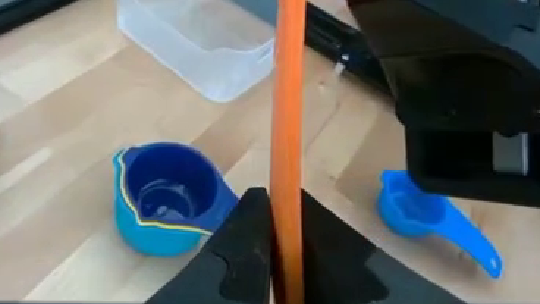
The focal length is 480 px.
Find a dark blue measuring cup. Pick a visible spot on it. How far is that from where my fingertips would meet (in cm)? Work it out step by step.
Where the fingertips would meet: at (271, 206), depth ~ 11.0 cm
Dark blue measuring cup: at (175, 198), depth ~ 41.1 cm
Ahead = object depth - fingertip depth = 41.1 - 11.0 = 30.1 cm
Right of the fingertips ~ -5.5 cm
Down from the fingertips ~ 4.6 cm
Total distance = sqrt(ahead**2 + right**2 + down**2) = sqrt(30.1**2 + (-5.5)**2 + 4.6**2) = 30.9 cm
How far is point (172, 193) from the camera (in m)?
0.41
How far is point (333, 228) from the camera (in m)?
0.08
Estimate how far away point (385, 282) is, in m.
0.06
